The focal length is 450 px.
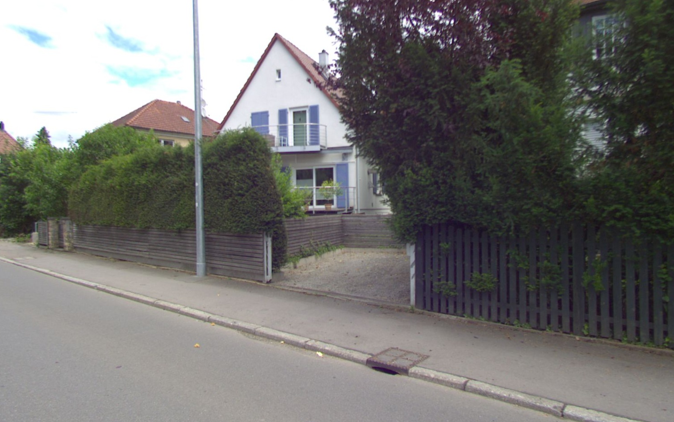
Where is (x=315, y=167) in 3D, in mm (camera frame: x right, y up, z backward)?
(-1136, 2100, -22402)

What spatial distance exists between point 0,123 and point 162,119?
120ft

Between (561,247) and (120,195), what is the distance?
37.7 ft

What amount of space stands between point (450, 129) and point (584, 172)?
155cm

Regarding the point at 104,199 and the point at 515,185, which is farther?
the point at 104,199

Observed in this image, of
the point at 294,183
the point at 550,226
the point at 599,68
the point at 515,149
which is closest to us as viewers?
the point at 599,68

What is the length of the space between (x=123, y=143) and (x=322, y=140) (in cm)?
954

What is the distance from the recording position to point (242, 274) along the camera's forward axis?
9.39 meters

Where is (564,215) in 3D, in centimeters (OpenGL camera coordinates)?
(262, -5, -537)

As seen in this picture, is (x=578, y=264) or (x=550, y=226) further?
(x=550, y=226)

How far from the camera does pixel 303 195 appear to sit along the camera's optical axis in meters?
12.0

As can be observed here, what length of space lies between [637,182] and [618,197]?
24cm

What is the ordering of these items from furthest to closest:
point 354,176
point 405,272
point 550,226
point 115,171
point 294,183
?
point 354,176
point 115,171
point 294,183
point 405,272
point 550,226

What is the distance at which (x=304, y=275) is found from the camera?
391 inches

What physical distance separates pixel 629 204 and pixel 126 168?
12063 millimetres

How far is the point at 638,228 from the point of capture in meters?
4.95

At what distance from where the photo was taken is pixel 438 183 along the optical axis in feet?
20.0

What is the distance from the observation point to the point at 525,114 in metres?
5.16

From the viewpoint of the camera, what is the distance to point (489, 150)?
6.04 meters

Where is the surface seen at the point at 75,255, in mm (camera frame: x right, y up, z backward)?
(-8769, -1452, -14499)

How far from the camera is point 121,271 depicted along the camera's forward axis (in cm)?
1106

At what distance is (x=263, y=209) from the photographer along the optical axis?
8830 mm

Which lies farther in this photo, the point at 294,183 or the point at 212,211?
the point at 294,183
